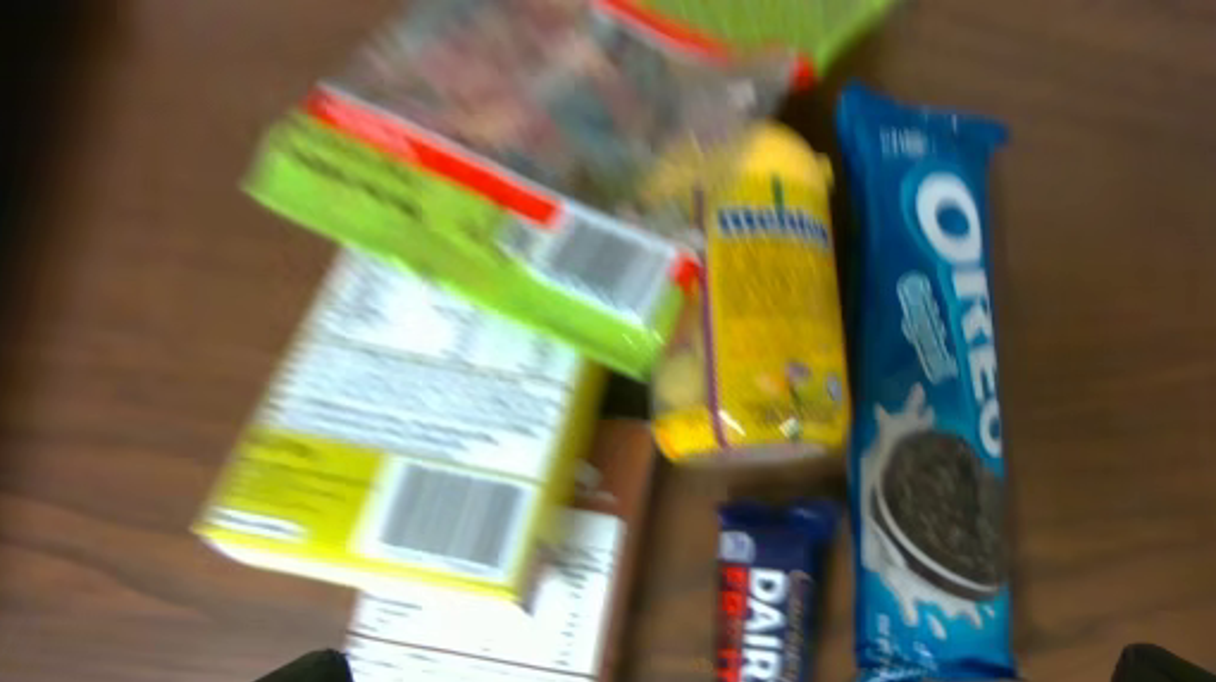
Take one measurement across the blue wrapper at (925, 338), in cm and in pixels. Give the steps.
Actual size ≈ 17.4 cm
Opposite edges: (921, 109), (931, 681)
Apparent size = √((931 - 921)² + (681 - 109)²) = 572 px
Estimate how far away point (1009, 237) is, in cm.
26.7
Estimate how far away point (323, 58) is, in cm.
27.7
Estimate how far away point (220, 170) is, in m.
0.269
